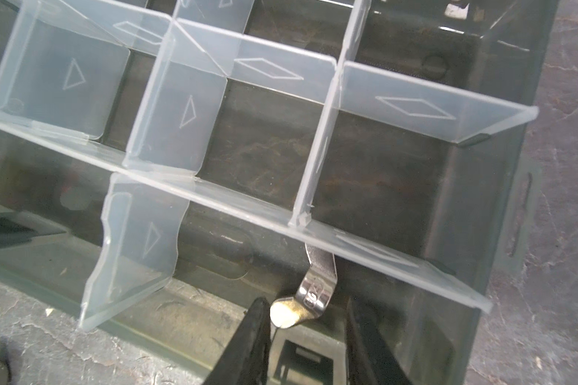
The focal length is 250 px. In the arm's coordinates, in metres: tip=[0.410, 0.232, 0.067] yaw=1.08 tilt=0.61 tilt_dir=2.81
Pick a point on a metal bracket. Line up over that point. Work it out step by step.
Metal bracket: pixel (310, 295)
Spot straight below the gripper: (312, 289)
Offset right in the image: about -0.001 m
Offset up in the image: about -0.003 m
Image right, in the arm's axes = (cos(yaw), sin(yaw)) = (cos(1.08), sin(1.08)) = (0.471, 0.882)
Image up, in the arm's axes = (-sin(yaw), cos(yaw)) = (-0.882, 0.471)
Move = offset right * image right + offset up * image up = -0.001 * (0.471, 0.882) + (-0.003) * (-0.882, 0.471) = (0.002, -0.002) m
New position = tip + move = (0.410, 0.232) + (0.002, -0.002) = (0.412, 0.230) m
Length of the move = sqrt(0.002^2 + (-0.002)^2) = 0.003 m
Lined up before the move (within 0.02 m)? 0.003 < 0.02, so yes
